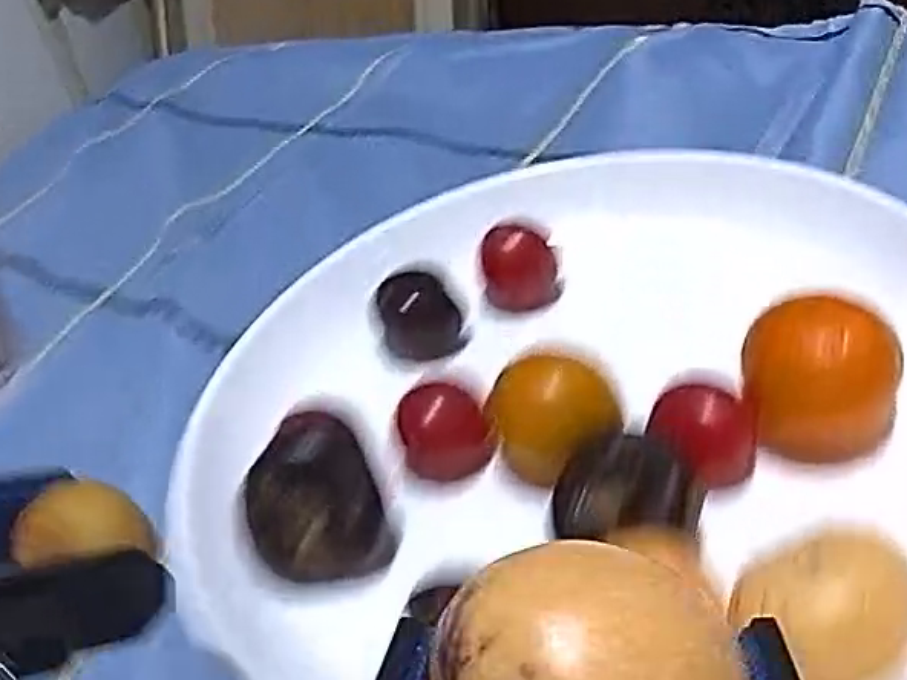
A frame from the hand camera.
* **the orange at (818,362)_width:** 0.044 metres
